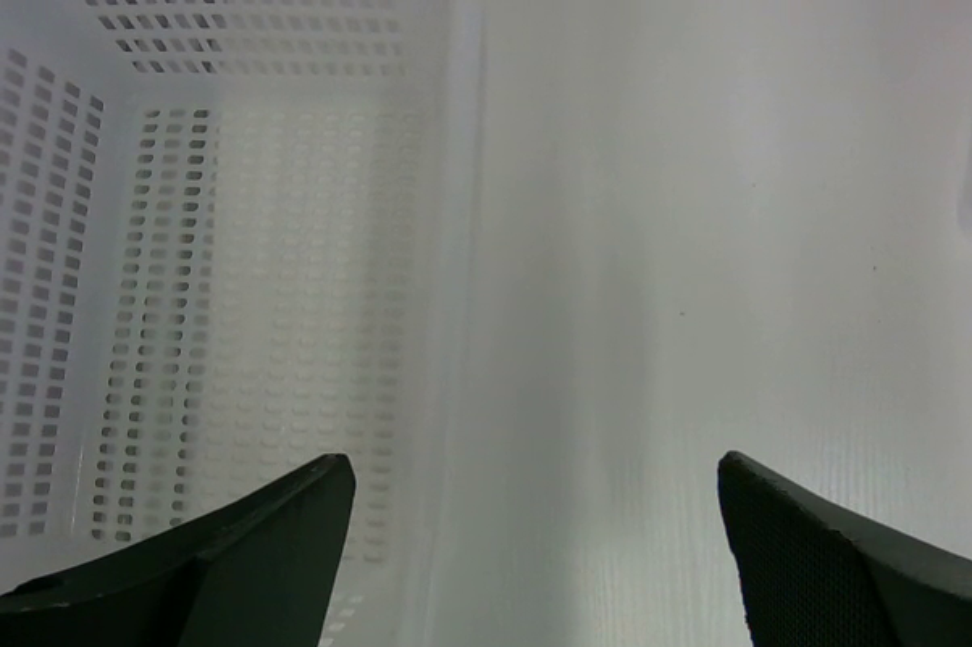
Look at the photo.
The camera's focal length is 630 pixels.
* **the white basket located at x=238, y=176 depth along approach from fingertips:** 25 cm.
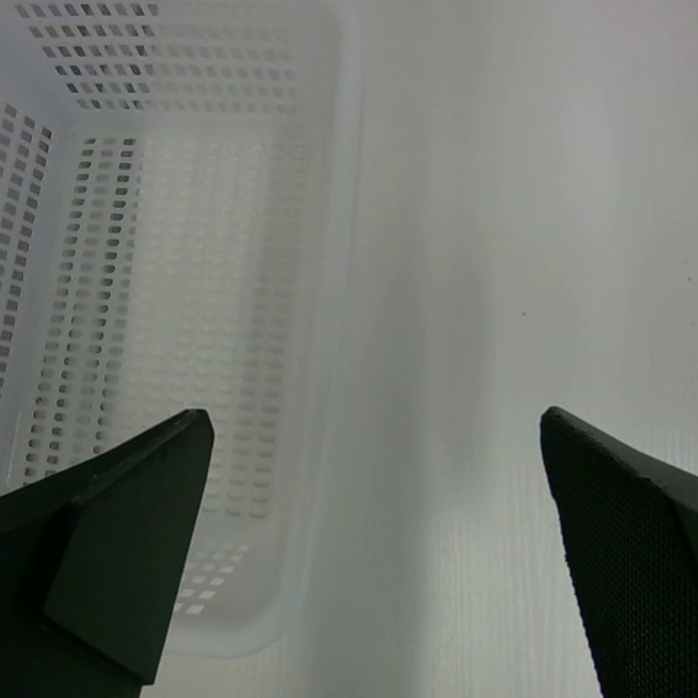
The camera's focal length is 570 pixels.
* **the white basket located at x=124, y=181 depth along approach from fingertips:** 27 cm.
